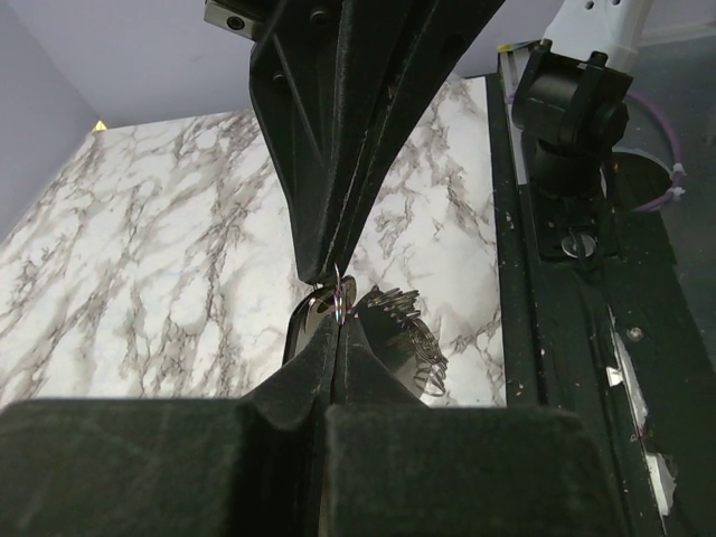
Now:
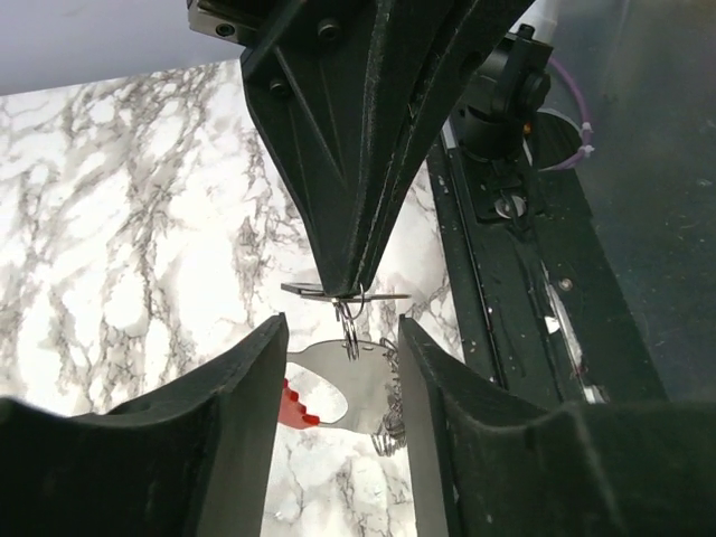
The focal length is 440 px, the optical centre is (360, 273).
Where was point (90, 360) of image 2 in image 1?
[150, 351]
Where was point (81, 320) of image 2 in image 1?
[151, 314]
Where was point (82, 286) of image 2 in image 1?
[158, 285]
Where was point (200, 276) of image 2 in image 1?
[258, 287]
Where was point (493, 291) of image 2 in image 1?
[549, 332]
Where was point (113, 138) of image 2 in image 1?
[210, 161]
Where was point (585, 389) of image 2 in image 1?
[647, 456]
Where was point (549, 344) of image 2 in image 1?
[609, 397]
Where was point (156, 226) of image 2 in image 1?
[229, 238]
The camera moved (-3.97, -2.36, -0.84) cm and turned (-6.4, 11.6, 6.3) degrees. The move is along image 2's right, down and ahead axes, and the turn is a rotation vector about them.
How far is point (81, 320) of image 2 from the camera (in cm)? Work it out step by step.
Match in image 1: (151, 314)
Lens distortion: small
With the camera's turn undone = (151, 314) rotated by (6.4, -11.6, -6.3) degrees = (35, 297)
Shift in x = 35 - 81 = -46 px
Pixels from centre = 35 - 360 = -325 px
Depth = (focal length * move right - pixels from centre * move ahead) / shift = (440 * (-3.97) - (-325) * (-0.84)) / (-46) = (-1746.8 - 273) / (-46) = -2019.8 / (-46) = 43.9 cm
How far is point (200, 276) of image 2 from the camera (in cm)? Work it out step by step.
Match in image 1: (258, 287)
Lens distortion: small
With the camera's turn undone = (258, 287) rotated by (6.4, -11.6, -6.3) degrees = (158, 254)
Shift in x = 158 - 200 = -42 px
Pixels from centre = 158 - 360 = -202 px
Depth = (focal length * move right - pixels from centre * move ahead) / shift = (440 * (-3.97) - (-202) * (-0.84)) / (-42) = (-1746.8 - 169.68) / (-42) = -1916.48 / (-42) = 45.6 cm
